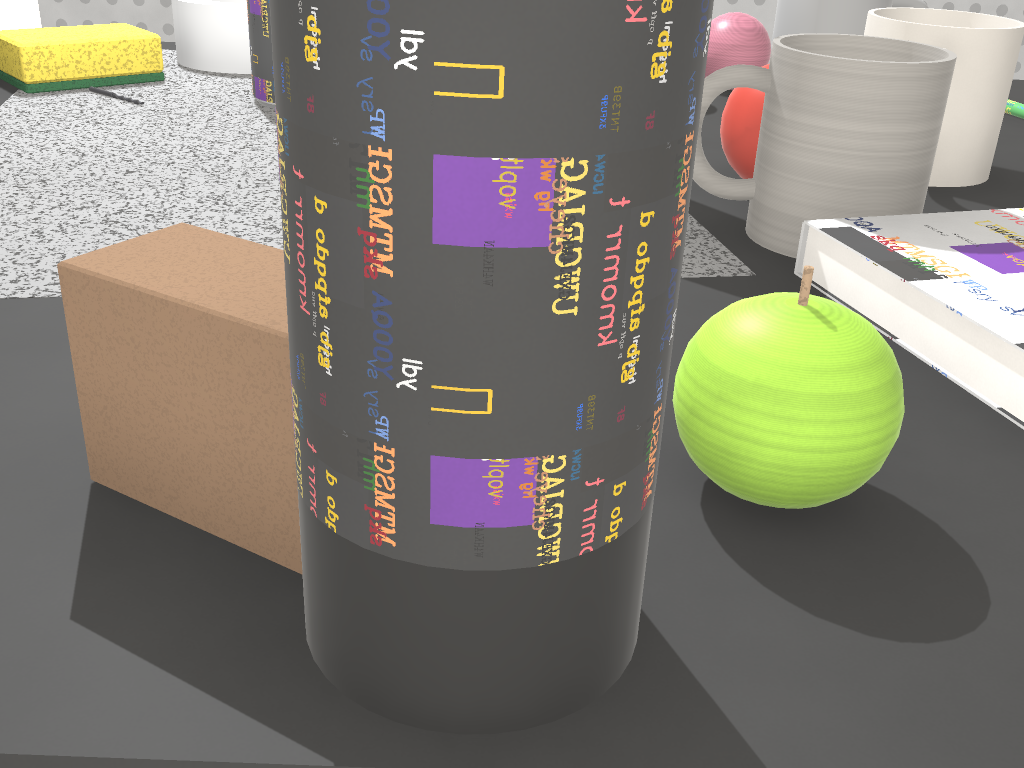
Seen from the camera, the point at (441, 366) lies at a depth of 176 mm.
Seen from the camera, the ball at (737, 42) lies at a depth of 785 mm.
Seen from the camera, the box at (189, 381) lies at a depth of 250 mm.
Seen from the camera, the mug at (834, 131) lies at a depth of 447 mm.
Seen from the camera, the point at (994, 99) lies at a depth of 580 mm.
